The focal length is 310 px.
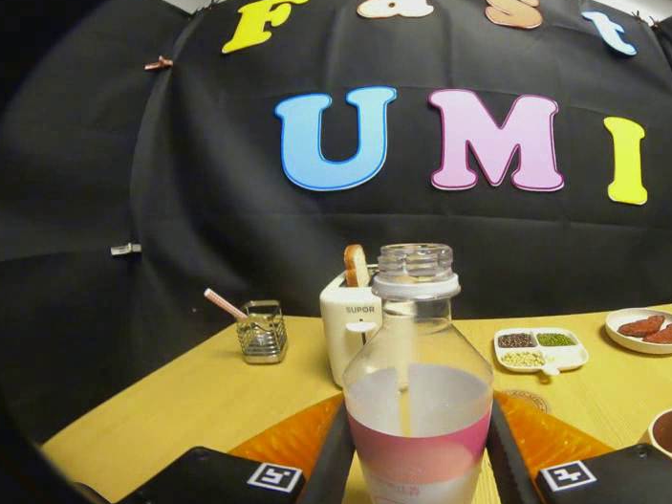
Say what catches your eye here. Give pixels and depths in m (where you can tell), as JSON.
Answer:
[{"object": "clear bottle", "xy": [418, 406]}, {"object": "white toaster", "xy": [348, 330], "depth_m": 0.393}, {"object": "round coaster", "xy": [530, 398]}, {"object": "small glass jar", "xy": [262, 332]}, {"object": "wooden table", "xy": [188, 397], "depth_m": 0.411}]

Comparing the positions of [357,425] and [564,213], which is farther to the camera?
[564,213]

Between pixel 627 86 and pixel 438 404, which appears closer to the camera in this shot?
pixel 438 404

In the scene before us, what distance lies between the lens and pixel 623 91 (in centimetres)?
53.2

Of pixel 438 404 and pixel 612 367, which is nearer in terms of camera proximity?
pixel 438 404

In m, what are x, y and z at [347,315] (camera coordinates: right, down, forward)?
(0.013, 0.092, 0.395)

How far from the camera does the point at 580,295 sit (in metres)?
0.641

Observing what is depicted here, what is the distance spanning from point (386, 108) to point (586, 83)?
611 millimetres

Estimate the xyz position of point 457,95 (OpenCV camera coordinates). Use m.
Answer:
(0.268, -0.455, 0.646)

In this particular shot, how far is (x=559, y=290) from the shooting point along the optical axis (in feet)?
2.139

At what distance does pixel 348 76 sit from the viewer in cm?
70.2

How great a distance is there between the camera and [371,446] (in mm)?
102

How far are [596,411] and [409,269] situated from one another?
381mm

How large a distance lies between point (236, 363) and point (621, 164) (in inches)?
43.44

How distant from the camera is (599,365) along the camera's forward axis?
32.9 centimetres

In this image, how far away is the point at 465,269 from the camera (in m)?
0.692

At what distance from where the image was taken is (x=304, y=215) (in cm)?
76.3

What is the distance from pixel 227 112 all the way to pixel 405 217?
618 mm
